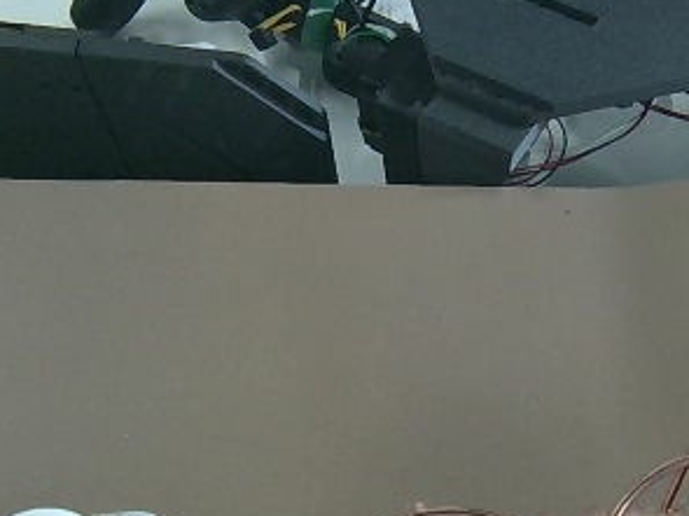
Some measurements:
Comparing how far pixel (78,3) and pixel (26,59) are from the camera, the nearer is pixel (26,59).
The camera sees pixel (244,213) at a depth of 509 mm.
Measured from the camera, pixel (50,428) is 463 mm away.
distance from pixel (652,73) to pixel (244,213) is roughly 198 mm
